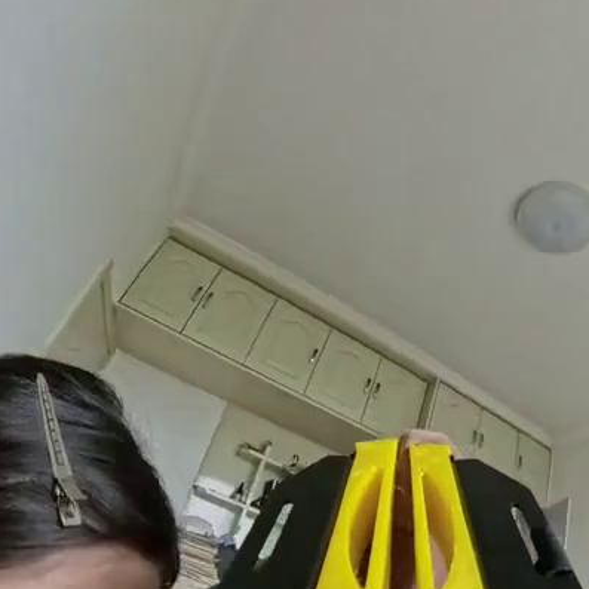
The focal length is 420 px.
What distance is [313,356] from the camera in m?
3.099

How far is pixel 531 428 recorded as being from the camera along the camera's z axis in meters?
3.280

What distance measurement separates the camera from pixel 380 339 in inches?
124.90

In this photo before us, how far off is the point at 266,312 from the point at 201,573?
6.036ft

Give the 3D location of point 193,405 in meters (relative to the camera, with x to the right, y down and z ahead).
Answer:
(-0.821, 0.830, 3.276)

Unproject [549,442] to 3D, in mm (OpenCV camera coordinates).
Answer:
(2411, 1283, 3296)

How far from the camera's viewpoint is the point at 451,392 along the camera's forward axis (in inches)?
126.82

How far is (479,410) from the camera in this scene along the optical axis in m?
3.228

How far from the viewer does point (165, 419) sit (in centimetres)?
315.7

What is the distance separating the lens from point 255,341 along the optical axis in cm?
303.1

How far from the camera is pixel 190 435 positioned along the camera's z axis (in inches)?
123.57

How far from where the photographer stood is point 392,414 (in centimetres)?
304.3

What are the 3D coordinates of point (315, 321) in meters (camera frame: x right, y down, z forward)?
(0.157, 0.199, 3.260)
